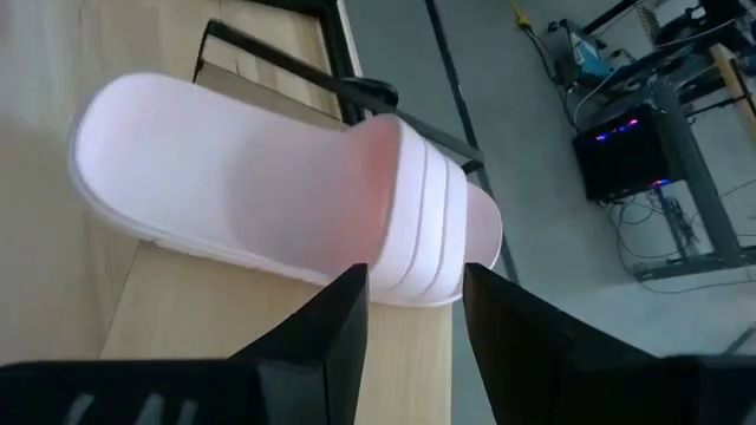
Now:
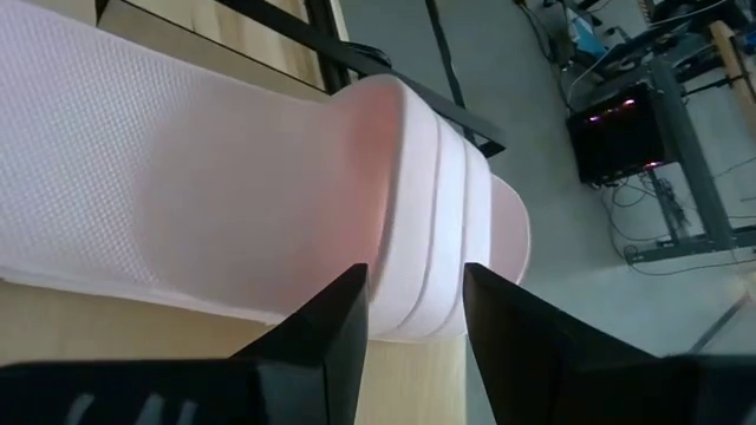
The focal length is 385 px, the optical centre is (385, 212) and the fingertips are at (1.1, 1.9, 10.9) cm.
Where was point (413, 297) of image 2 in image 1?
[404, 269]
